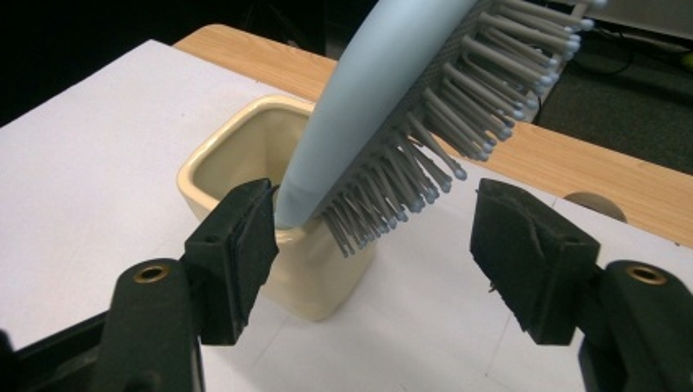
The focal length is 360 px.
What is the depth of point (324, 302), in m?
0.20
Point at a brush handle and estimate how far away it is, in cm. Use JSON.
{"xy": [402, 33], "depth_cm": 6.1}
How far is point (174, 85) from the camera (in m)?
0.41
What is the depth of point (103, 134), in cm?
36.0
